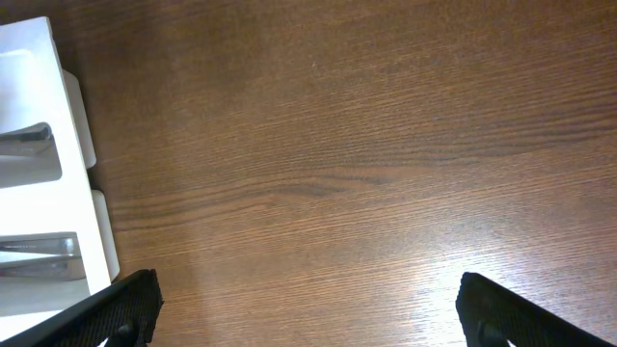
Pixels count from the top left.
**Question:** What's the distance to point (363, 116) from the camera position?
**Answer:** approximately 0.258 m

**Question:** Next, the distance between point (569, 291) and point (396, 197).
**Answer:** approximately 0.164 m

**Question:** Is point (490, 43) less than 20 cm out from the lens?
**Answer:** no

